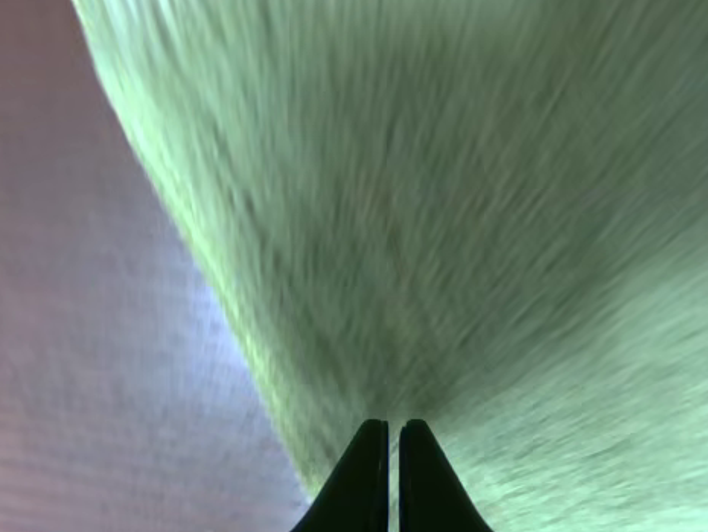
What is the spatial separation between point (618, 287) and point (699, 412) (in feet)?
0.109

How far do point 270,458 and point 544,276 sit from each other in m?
0.073

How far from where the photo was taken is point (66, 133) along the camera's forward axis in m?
0.089

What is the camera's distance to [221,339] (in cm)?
10.2

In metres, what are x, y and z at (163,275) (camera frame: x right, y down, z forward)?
(-0.036, 0.002, 0.098)

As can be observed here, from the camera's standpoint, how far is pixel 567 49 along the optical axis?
7.0 centimetres

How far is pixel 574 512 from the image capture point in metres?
0.106

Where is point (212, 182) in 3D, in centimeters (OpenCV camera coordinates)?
(-2.3, -1.4, 8.4)

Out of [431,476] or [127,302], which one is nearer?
[431,476]

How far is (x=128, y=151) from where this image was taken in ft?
0.292

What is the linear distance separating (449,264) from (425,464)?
0.033 meters

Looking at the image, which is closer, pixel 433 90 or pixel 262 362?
pixel 433 90

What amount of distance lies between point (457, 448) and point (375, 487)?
3.6 cm

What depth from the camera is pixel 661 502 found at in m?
0.102

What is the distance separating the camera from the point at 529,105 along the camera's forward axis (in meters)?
0.073

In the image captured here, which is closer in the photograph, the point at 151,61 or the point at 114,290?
the point at 151,61

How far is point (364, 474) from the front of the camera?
70 millimetres

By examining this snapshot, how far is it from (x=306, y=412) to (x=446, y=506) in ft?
0.153

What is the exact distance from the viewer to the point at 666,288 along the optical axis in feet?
0.269

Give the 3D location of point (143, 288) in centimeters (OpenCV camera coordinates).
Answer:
(-4.1, 0.4, 9.9)
